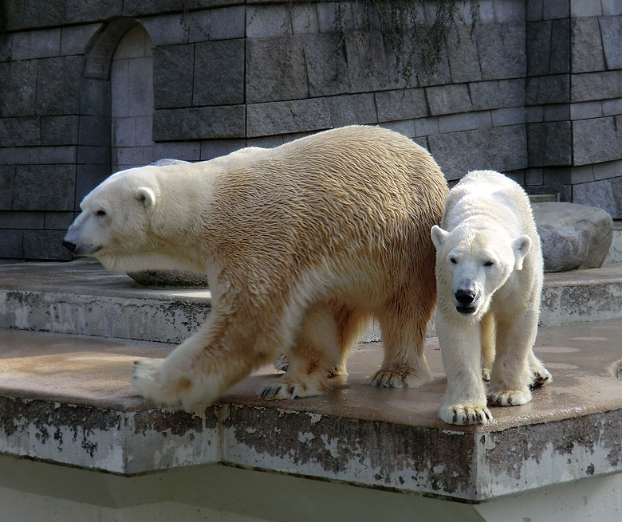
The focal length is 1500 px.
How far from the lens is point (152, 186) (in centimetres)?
543

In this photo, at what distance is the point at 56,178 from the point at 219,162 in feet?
29.7

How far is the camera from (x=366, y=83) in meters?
13.4

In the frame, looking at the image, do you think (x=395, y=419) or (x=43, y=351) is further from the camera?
(x=43, y=351)

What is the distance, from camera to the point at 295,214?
17.7 ft

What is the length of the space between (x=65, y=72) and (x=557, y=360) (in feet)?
28.1

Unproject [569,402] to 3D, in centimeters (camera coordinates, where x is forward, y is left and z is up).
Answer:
(509, -88, -48)

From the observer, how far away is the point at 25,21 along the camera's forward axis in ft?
47.7

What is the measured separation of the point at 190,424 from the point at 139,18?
8.65m

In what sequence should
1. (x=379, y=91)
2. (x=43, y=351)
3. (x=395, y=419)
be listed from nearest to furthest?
(x=395, y=419), (x=43, y=351), (x=379, y=91)

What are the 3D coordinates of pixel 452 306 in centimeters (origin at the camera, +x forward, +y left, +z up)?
(472, -45, -14)

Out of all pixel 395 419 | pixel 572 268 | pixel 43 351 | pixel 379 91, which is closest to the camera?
pixel 395 419

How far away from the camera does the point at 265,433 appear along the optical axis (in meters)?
5.31

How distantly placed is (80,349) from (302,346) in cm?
219

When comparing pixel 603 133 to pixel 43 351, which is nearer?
pixel 43 351

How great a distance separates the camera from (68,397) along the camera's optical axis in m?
5.41

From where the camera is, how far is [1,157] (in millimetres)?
15219

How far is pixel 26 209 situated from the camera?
587 inches

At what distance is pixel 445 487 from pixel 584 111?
11140 millimetres

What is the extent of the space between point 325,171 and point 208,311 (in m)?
2.35

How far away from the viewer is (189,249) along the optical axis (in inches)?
217

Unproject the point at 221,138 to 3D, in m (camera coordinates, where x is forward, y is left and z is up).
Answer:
(12.73, 0.76, 1.04)

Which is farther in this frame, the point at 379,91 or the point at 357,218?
the point at 379,91
